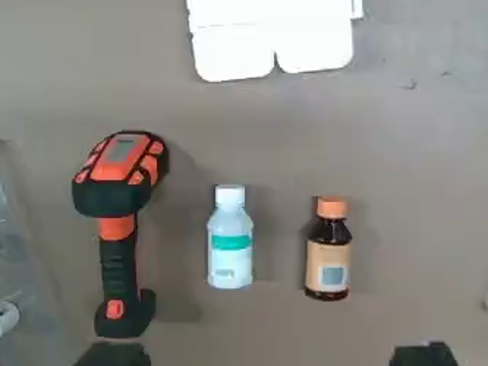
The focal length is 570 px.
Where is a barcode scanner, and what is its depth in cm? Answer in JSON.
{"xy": [122, 172], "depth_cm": 50.4}
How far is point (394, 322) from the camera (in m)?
0.604
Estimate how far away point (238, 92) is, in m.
0.567
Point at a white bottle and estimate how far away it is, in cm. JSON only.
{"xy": [230, 227], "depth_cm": 55.1}
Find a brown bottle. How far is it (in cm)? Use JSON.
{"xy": [327, 242], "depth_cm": 55.2}
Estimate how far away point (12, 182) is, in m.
0.593
